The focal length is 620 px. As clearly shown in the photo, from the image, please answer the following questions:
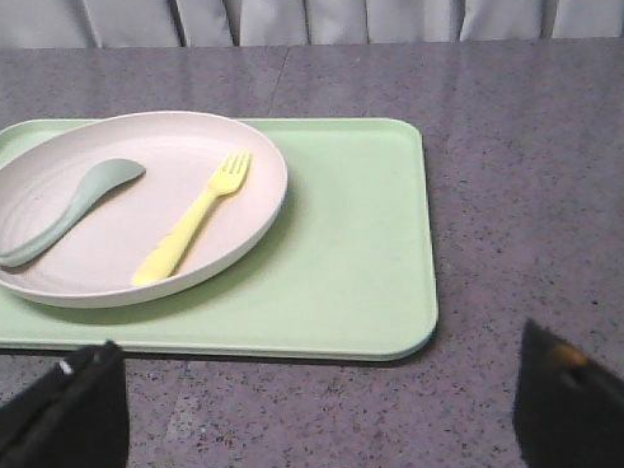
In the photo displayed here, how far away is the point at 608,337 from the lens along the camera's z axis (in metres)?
0.355

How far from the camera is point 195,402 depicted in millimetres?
335

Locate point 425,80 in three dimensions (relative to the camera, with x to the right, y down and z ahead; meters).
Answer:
(0.113, -0.154, 0.626)

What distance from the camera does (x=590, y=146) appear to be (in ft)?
1.682

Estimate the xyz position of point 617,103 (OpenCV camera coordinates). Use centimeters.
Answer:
(27.4, -11.7, 56.6)

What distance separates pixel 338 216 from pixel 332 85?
0.736 ft

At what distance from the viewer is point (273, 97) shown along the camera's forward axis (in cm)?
61.5

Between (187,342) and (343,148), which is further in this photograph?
(343,148)

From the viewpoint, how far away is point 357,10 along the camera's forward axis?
0.697 meters

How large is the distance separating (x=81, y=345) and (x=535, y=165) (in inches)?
13.99

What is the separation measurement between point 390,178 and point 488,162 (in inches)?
3.26

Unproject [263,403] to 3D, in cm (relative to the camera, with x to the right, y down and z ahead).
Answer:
(-2.5, 8.9, 33.2)

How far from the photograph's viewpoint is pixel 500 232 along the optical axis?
432 mm

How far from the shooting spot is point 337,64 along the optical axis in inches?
26.40

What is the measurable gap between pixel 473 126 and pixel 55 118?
0.394 m

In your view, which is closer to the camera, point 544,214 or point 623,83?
point 544,214

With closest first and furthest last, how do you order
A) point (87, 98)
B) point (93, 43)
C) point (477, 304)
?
point (477, 304), point (87, 98), point (93, 43)

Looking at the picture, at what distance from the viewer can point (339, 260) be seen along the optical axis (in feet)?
1.359

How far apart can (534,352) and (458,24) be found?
0.660 meters

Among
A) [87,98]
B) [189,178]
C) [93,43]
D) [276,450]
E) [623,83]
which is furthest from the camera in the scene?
[93,43]

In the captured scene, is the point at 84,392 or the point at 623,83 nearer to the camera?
the point at 84,392

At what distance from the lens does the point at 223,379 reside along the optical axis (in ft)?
1.134

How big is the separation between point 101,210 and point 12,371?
143 millimetres
